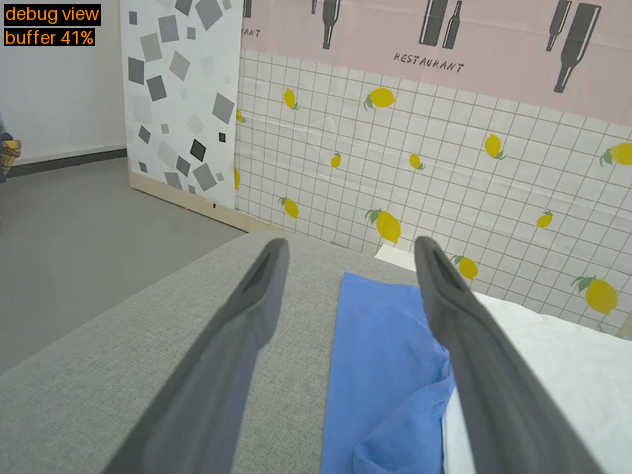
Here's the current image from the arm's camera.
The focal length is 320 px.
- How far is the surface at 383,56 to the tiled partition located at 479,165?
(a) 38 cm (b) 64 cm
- (a)
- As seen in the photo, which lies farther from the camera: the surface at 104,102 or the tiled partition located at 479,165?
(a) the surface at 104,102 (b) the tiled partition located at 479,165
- (a)
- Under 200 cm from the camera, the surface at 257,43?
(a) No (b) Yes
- (b)
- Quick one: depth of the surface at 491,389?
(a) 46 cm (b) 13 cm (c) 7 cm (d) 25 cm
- (c)
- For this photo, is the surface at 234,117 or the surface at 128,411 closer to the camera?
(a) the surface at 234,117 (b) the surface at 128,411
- (b)
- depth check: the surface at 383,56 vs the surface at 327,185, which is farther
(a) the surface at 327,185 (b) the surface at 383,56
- (a)
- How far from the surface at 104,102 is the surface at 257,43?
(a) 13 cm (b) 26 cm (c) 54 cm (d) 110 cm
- (d)
